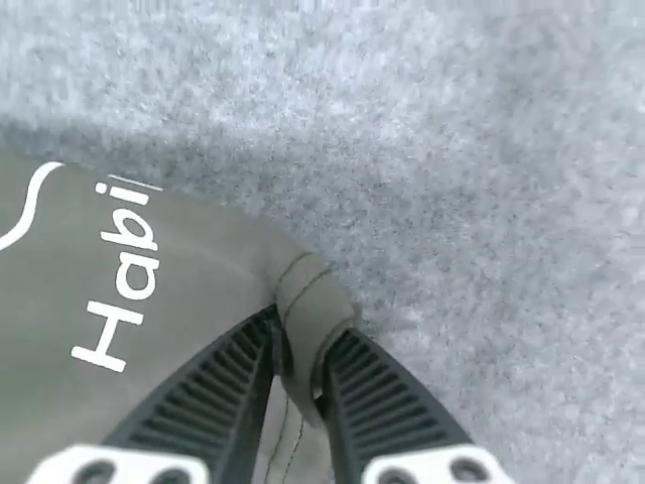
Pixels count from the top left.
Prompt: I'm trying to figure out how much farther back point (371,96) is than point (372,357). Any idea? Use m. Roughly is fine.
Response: ~0.08 m.

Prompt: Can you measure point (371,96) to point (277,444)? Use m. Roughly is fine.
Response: ~0.14 m.

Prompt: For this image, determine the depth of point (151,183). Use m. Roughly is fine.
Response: ~0.18 m.

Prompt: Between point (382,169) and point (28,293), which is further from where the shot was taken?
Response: Point (382,169).

